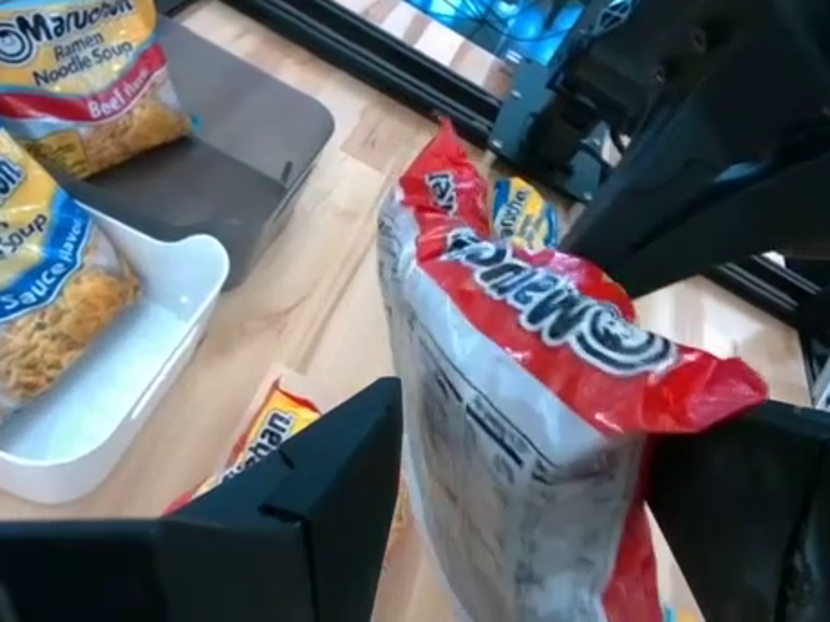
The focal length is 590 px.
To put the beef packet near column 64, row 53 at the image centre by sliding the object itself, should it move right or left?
right
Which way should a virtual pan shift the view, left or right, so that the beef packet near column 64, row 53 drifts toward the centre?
left
